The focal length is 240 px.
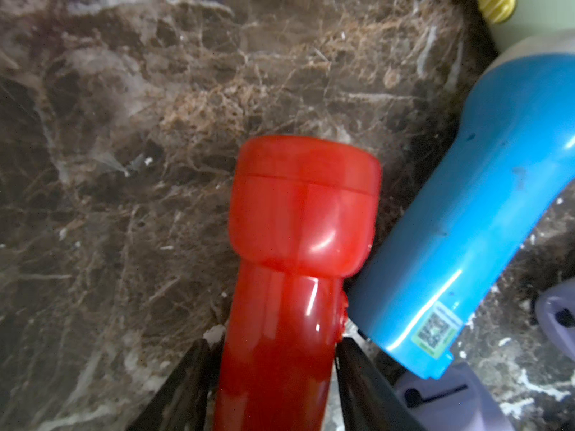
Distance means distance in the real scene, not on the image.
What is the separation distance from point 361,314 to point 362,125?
0.243ft

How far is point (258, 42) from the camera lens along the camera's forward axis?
99 millimetres

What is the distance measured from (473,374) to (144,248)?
0.445 ft

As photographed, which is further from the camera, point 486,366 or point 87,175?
point 486,366

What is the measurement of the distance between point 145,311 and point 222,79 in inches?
3.62

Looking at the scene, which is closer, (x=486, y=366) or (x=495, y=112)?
(x=495, y=112)

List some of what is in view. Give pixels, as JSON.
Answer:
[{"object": "red flashlight", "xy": [301, 231]}]

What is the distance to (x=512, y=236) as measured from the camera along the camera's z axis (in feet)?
0.278

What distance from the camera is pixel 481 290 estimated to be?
0.285ft

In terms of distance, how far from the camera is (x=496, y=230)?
8.3 centimetres

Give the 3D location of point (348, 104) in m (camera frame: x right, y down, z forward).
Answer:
(0.026, -0.046, 0.108)

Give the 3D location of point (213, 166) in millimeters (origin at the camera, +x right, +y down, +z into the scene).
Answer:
(-30, -19, 96)

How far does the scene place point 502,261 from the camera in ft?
0.286

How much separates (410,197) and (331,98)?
0.183 feet

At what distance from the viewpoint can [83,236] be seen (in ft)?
0.282

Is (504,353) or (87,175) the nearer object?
(87,175)

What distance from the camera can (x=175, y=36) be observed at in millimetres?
92

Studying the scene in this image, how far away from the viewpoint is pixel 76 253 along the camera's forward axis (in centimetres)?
8.6
